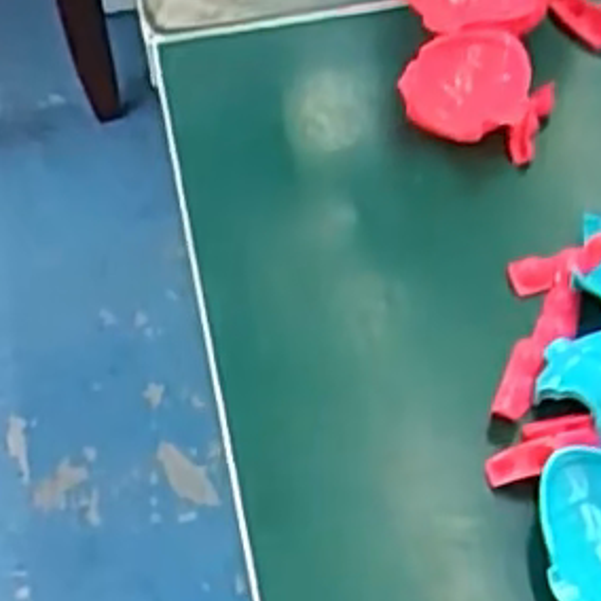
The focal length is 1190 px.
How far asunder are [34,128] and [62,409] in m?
0.525

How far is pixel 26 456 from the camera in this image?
1.220 m

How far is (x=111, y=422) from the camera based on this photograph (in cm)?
124.4

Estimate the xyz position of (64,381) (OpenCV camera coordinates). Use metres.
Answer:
(-0.257, 0.089, 1.280)

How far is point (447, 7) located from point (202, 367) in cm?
88.1

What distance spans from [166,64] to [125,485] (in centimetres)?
82.0

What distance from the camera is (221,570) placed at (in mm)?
1128

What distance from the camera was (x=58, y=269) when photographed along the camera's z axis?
137.3 centimetres

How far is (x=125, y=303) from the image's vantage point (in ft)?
4.372

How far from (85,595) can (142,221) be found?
0.461 m

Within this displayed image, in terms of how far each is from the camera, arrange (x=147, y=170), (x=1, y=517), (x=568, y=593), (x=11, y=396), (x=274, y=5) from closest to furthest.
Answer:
(x=568, y=593) → (x=274, y=5) → (x=1, y=517) → (x=11, y=396) → (x=147, y=170)

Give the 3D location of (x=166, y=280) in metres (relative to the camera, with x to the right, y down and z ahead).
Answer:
(-0.152, -0.022, 1.343)

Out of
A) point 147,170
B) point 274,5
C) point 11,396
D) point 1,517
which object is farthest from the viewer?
point 147,170

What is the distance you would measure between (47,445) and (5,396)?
0.081 meters

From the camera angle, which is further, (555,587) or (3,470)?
(3,470)

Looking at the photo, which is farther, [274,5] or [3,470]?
[3,470]

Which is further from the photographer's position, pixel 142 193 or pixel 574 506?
pixel 142 193

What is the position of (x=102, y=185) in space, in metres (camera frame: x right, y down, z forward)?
(-0.235, -0.135, 1.419)

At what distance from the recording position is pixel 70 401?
126.1cm

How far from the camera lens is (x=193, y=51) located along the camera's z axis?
424 millimetres

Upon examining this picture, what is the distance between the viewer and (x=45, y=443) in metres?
1.233

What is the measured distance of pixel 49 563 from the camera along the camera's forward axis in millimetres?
1127

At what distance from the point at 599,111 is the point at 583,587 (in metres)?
0.179
